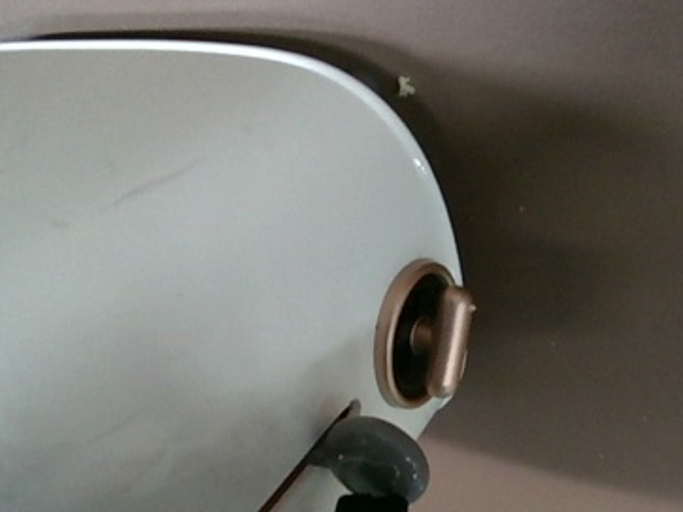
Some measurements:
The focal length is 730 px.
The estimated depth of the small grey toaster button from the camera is 15 cm.
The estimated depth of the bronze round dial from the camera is 19 cm.
